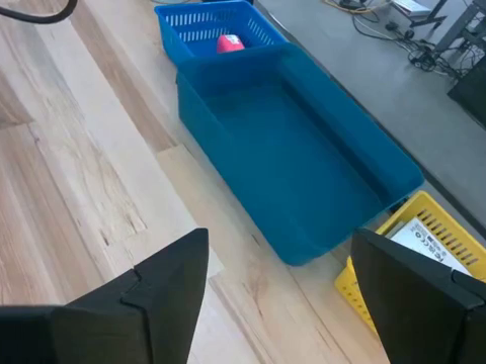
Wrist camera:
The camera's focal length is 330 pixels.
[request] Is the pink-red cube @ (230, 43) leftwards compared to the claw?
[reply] yes
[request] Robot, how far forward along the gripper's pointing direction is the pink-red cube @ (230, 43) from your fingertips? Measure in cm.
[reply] Still 39.8 cm.
